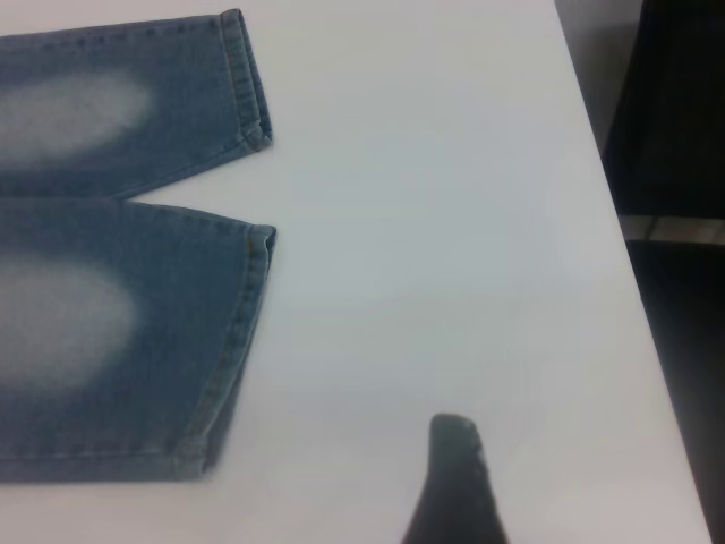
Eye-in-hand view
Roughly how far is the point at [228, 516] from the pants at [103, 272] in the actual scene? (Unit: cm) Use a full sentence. The estimated distance from the pants at [103, 272] to the point at [228, 516] is 19.5 cm.
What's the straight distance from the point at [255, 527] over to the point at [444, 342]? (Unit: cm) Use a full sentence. As the crow flies, the point at [255, 527] to the point at [444, 342] is 15.9 cm.
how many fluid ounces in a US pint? 16 fluid ounces
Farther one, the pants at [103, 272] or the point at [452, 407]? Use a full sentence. Between the point at [452, 407] and the pants at [103, 272], the one that lies farther from the camera is the pants at [103, 272].
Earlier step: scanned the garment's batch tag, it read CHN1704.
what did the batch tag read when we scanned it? CHN1704
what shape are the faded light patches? roughly oval
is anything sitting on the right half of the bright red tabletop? the tabletop is white, not red
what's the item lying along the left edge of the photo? It's a pair of blue denim pants, with the leg ends showing.
